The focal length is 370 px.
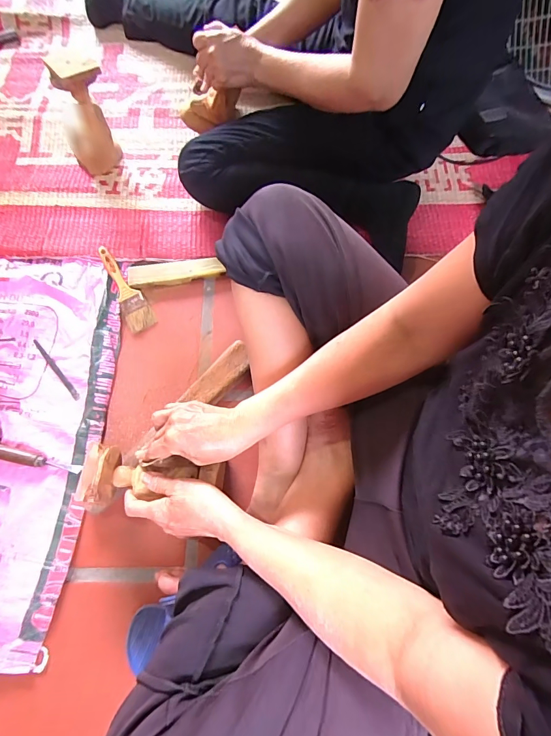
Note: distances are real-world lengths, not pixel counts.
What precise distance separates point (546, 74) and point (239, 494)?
3.360 ft

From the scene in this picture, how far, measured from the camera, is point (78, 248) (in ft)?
2.311

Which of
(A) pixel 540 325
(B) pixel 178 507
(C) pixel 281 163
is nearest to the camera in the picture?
(A) pixel 540 325

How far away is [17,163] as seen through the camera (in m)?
0.786

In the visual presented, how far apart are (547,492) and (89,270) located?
2.392 feet

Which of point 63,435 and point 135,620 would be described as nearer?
point 135,620

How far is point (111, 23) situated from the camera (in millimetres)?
900

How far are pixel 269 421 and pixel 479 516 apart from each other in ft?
0.795

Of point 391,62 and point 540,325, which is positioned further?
point 391,62

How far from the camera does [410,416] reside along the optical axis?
1.413 feet

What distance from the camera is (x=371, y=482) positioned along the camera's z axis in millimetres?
427

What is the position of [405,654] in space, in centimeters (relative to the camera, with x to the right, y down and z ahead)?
(10.0, 22.0, 28.6)

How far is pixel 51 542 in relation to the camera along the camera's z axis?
1.757 ft

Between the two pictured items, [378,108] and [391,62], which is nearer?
[391,62]

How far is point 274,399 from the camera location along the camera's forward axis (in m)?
0.436

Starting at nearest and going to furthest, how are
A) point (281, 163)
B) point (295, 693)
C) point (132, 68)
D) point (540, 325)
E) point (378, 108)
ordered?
point (540, 325), point (295, 693), point (378, 108), point (281, 163), point (132, 68)

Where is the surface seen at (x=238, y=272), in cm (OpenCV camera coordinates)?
(-4.7, -12.0, 47.0)

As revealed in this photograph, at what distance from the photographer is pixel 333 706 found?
32.1cm

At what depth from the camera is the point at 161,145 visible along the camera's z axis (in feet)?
2.614

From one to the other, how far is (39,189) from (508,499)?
920 millimetres

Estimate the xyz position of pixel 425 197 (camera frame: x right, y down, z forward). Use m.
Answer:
(0.301, -0.340, 0.746)

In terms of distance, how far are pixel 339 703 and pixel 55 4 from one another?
1543mm

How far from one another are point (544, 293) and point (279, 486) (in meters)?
0.381
